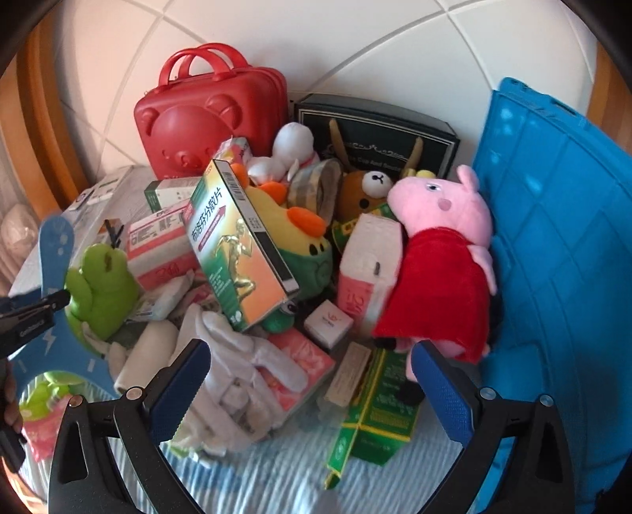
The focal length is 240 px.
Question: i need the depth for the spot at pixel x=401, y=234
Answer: About 22.6 centimetres from the camera.

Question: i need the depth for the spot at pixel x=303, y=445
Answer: About 19.9 centimetres from the camera.

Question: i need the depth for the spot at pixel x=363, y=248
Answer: About 21.3 centimetres from the camera.

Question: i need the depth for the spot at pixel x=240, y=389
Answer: About 17.7 centimetres from the camera.

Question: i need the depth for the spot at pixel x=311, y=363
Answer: About 20.8 centimetres from the camera.

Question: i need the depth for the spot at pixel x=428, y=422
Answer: About 21.0 centimetres from the camera.

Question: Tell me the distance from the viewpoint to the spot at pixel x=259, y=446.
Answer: 19.5 centimetres from the camera.

